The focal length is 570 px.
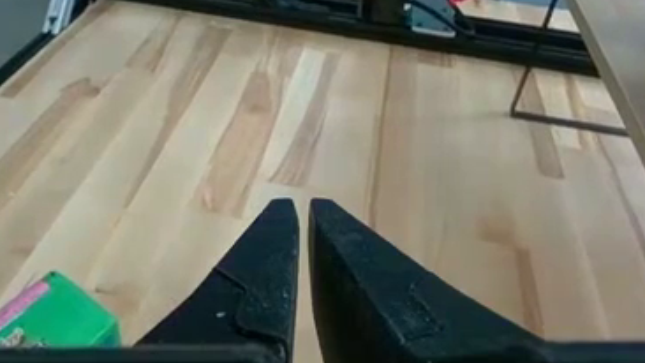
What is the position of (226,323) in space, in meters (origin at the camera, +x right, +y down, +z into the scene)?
(-0.011, 0.015, 0.063)

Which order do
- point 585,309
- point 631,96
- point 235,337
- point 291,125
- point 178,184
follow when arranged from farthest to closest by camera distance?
point 291,125, point 178,184, point 585,309, point 631,96, point 235,337

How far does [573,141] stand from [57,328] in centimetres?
51.8

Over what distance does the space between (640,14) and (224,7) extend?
452 millimetres

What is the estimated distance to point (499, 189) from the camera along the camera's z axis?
0.516 meters

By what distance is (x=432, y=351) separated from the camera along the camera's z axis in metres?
0.059

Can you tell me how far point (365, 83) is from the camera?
2.045 ft

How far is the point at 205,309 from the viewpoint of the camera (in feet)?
0.216

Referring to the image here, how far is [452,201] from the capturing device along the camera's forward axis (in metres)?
0.495

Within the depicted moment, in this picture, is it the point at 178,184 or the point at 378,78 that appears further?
the point at 378,78

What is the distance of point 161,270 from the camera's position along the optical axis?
1.308 ft

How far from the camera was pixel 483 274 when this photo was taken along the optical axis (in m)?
0.440

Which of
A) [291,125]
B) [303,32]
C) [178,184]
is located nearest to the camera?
[178,184]

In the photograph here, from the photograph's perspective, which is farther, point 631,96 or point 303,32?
point 303,32

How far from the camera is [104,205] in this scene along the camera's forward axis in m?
0.437

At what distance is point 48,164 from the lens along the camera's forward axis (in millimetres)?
460

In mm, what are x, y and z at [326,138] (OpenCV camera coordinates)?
(2, -41, 542)

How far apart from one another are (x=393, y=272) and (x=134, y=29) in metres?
0.656

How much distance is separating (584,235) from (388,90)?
0.777ft

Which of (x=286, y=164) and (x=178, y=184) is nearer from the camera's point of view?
(x=178, y=184)

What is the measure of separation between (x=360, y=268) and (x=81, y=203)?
15.89 inches

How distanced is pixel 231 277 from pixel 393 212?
0.408 metres

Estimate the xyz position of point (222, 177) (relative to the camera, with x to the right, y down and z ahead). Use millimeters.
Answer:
(-85, -4, 481)
